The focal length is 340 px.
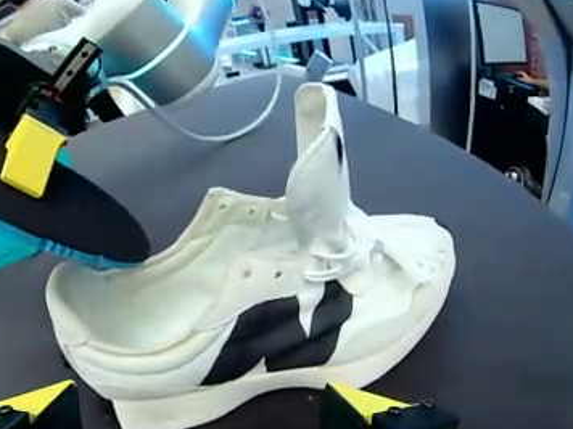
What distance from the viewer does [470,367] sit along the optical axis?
207 mm

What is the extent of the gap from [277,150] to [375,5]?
334.0 cm

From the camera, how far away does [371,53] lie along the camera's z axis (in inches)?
100.33

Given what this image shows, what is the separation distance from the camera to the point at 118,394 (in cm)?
16.5

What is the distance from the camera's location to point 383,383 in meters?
0.208

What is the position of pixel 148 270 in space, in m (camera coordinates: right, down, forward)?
(-0.085, 0.034, 0.196)

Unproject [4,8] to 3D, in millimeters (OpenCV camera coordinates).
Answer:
(-4932, -4359, 3963)

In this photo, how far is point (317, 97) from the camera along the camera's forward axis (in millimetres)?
164

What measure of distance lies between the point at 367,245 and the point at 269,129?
1.487ft

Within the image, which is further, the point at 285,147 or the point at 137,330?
the point at 285,147

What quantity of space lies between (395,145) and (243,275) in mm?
421

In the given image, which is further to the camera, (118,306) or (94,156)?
(94,156)

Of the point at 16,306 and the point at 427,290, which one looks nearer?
the point at 427,290

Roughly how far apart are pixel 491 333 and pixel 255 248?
0.663ft

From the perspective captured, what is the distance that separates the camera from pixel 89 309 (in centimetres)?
15.5

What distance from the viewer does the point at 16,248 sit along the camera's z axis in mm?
355

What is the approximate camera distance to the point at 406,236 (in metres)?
0.225

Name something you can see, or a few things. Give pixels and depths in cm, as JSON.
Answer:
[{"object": "shoe", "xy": [253, 314], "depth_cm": 16.3}]
